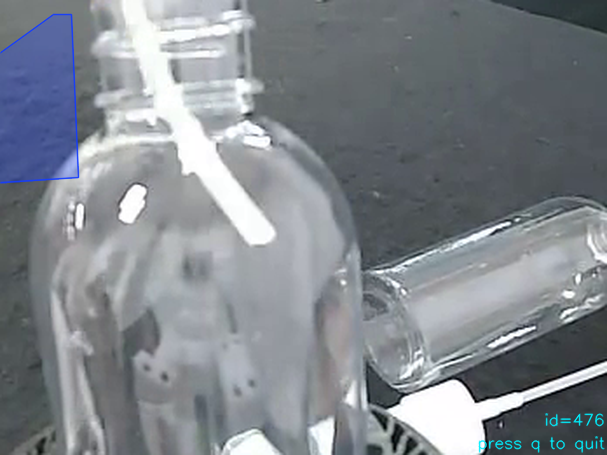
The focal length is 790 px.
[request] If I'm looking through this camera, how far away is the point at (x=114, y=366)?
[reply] 0.129 m
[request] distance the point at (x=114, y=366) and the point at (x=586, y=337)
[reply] 0.198 m
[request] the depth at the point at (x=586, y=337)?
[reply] 0.279 m
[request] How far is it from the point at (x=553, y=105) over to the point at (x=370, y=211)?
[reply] 0.121 m
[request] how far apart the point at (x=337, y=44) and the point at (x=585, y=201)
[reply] 0.203 m
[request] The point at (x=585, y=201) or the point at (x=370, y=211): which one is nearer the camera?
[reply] the point at (x=585, y=201)
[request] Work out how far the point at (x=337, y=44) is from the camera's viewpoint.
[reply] 0.443 m
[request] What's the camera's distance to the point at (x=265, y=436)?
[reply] 0.131 m
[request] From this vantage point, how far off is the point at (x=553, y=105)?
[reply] 0.392 m
